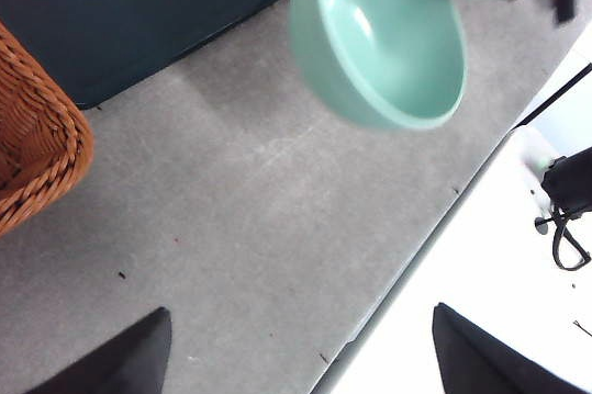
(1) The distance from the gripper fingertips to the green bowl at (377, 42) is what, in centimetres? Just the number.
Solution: 26.2
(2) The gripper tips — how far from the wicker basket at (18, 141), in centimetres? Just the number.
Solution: 26.4
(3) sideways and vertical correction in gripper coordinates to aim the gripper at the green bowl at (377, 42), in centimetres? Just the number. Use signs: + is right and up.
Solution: (4.9, 5.2)
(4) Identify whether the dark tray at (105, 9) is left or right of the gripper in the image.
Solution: left
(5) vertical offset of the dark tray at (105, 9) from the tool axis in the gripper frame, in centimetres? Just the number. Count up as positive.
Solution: 7.3
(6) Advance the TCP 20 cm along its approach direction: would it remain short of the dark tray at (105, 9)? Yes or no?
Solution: Yes
